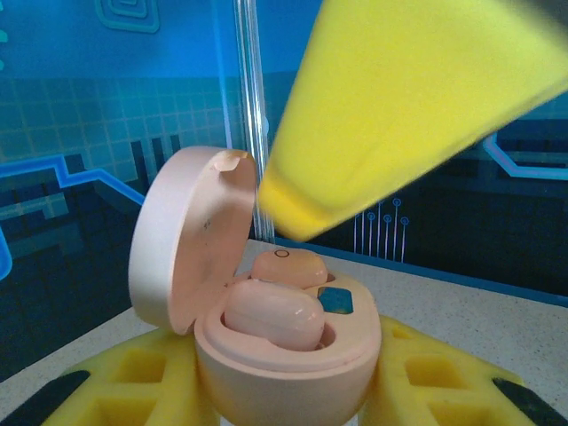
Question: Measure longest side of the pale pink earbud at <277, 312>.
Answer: ~2.1 centimetres

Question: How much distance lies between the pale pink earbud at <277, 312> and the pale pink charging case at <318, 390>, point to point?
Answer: ~1.6 centimetres

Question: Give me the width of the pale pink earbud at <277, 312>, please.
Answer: ~1.1 centimetres

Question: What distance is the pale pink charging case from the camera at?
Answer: ~6.2 centimetres

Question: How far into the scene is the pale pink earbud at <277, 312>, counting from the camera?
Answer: ~6.8 centimetres

